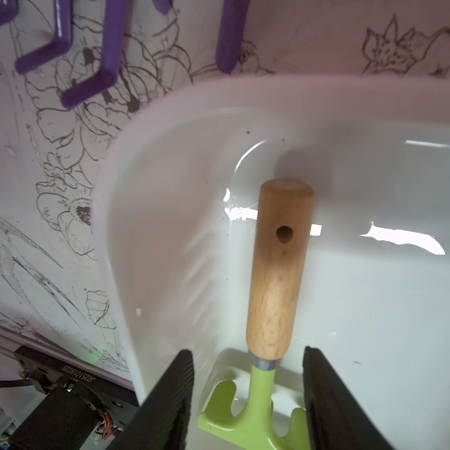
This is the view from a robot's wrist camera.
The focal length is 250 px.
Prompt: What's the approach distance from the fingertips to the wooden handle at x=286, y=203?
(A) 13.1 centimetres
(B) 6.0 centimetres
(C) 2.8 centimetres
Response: (C)

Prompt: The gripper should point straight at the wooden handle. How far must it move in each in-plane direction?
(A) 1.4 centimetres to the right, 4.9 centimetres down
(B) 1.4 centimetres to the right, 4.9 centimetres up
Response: (B)

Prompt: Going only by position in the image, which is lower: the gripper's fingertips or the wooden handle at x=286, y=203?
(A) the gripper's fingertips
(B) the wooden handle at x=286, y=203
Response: (A)

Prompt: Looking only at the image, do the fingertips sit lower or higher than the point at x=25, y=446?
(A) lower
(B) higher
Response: (B)

